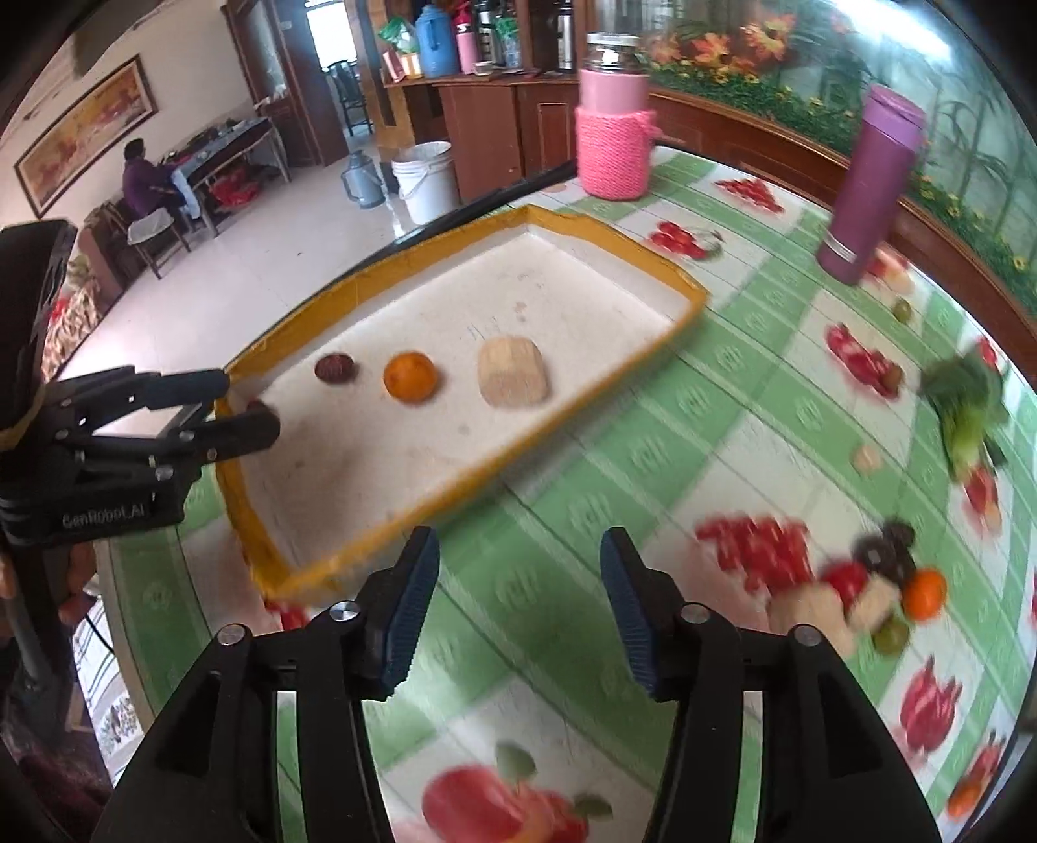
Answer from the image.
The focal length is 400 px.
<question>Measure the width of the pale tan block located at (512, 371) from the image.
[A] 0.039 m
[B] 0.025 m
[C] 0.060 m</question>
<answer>[A] 0.039 m</answer>
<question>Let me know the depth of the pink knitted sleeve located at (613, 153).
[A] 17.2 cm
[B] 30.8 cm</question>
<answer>[B] 30.8 cm</answer>
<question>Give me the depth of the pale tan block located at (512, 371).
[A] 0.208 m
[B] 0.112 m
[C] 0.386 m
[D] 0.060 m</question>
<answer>[A] 0.208 m</answer>
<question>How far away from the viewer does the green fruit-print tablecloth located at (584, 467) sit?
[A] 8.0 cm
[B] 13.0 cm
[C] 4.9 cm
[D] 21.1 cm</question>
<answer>[D] 21.1 cm</answer>
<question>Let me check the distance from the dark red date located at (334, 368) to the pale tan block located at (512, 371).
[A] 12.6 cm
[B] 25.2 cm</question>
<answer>[A] 12.6 cm</answer>
